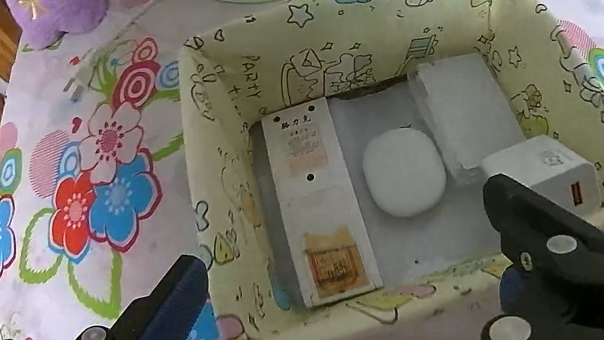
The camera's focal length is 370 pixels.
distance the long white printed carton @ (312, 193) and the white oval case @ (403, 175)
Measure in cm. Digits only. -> 5.5
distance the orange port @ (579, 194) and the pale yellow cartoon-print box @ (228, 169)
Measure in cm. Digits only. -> 16.5
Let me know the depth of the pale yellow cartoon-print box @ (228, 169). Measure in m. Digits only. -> 0.169
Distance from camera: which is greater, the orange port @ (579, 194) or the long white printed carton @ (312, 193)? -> long white printed carton
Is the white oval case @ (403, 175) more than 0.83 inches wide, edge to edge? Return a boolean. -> True
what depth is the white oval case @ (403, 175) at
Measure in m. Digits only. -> 0.219
